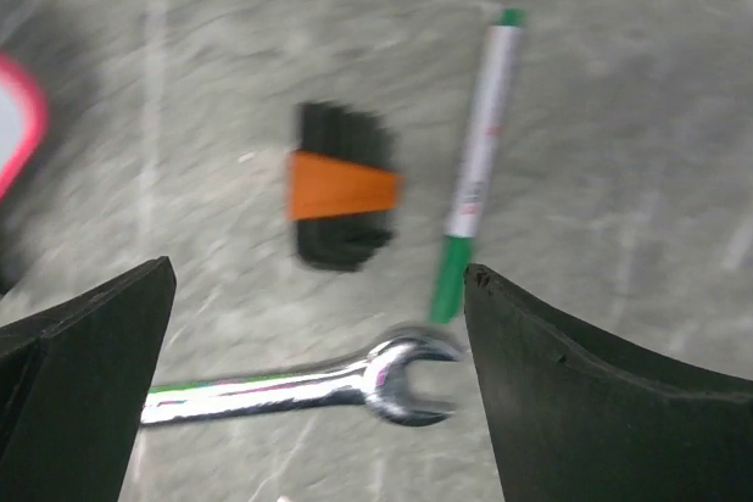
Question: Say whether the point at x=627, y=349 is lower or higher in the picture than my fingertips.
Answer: lower

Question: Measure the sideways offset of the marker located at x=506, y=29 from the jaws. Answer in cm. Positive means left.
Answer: -8.0

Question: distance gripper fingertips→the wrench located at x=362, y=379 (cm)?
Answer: 12.7

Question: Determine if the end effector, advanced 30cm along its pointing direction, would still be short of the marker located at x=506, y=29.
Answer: no

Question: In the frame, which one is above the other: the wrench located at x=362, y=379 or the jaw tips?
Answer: the jaw tips

